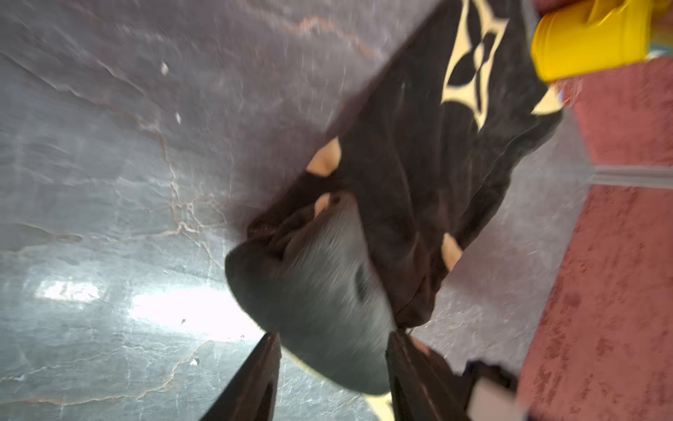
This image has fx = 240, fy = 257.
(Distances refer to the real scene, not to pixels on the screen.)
Straight-line distance, pixel <333, 174> to pixel <559, 265>: 72.4 centimetres.
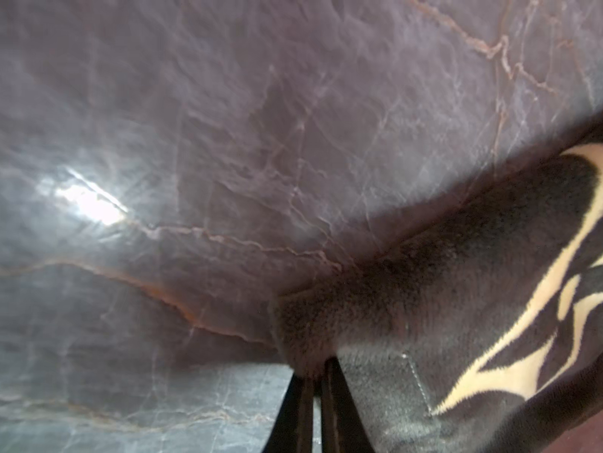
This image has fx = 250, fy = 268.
Straight-line distance, pixel <85, 405> to pixel <466, 329>: 12.8 centimetres.
